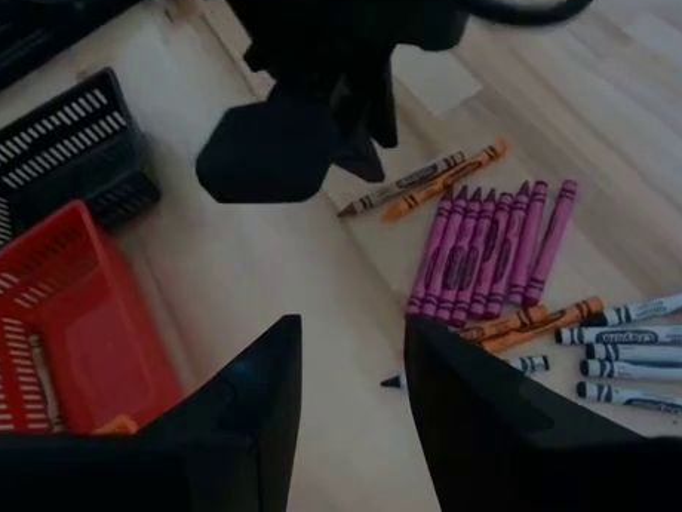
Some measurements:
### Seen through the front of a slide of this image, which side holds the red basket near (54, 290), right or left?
left

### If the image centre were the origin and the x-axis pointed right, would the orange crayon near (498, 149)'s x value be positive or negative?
positive

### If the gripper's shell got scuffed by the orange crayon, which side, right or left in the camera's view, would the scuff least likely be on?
left

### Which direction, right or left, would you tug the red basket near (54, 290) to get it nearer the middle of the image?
right

